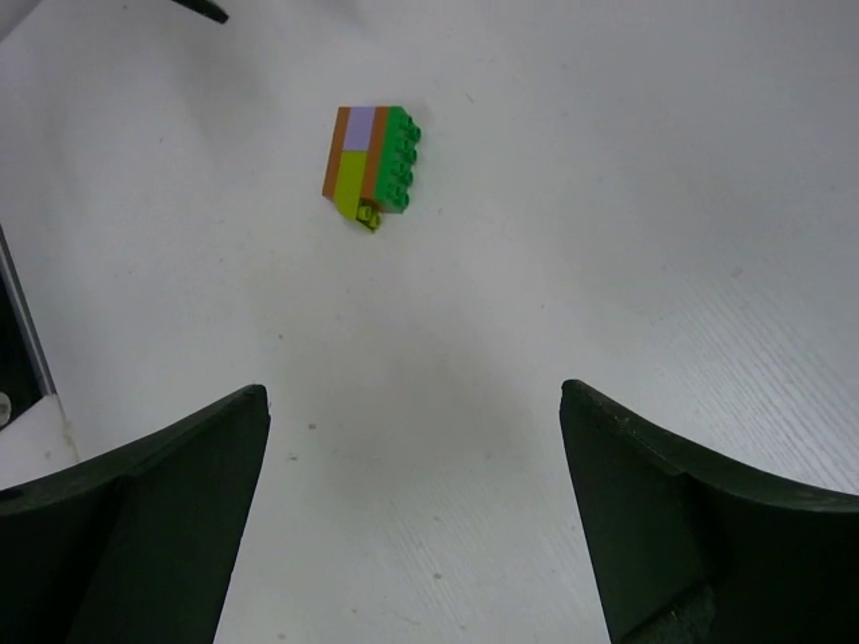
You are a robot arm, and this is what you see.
Measured left/right from the fingertips, the green lego brick at column 395, row 180 sits 1.8 cm to the left.
The approach depth from the fingertips to the green lego brick at column 395, row 180 is about 21.9 cm.
